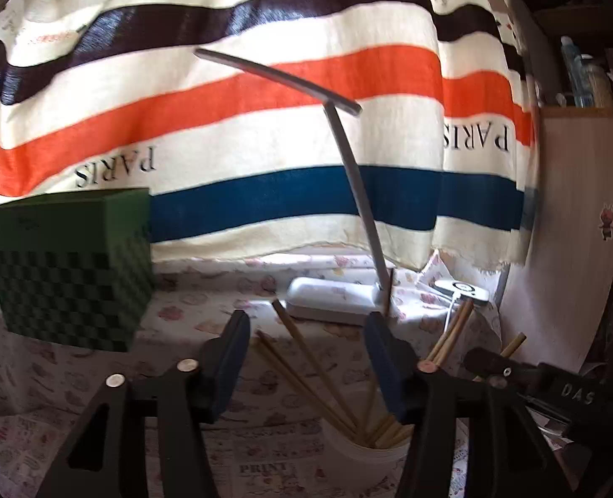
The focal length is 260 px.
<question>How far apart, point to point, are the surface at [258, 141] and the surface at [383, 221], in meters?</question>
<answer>0.175</answer>
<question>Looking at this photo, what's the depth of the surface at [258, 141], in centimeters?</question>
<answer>28.9</answer>
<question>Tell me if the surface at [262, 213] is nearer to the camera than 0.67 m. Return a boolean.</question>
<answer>true</answer>
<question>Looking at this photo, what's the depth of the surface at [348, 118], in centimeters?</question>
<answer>26.1</answer>
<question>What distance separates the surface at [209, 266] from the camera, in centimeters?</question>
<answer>31.4</answer>
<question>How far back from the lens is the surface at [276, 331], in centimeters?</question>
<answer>25.0</answer>
